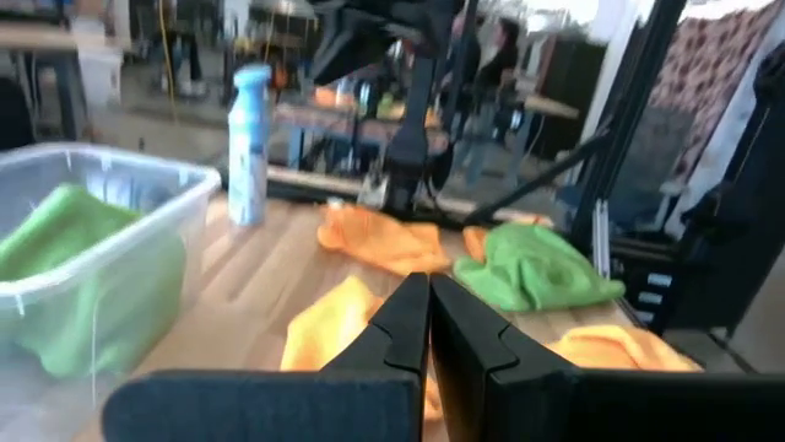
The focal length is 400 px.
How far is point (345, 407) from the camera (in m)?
0.035
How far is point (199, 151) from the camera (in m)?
3.614
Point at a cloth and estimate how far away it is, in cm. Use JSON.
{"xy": [611, 348], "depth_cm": 39.9}
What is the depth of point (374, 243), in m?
0.635
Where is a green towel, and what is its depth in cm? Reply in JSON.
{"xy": [535, 275], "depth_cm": 56.5}
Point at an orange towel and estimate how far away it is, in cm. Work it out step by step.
Pixel: (399, 246)
Edge pixels: (320, 226), (446, 257)
Apparent span = sqrt((446 - 320)**2 + (257 - 226)**2) = 130 px
Actual span ~ 21.2 cm
Distance from the camera = focal length * actual span / apparent span = 400 * 21.2 / 130 = 65.2 cm
